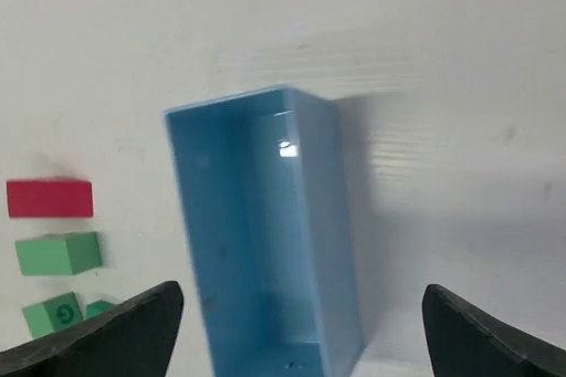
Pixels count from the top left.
the green block at x=65, y=254 max extent:
6.6 centimetres.
the red block at x=33, y=197 width estimate:
3.1 centimetres.
the red block at x=33, y=197 to the green block at x=65, y=254 straight line:
5.2 centimetres.
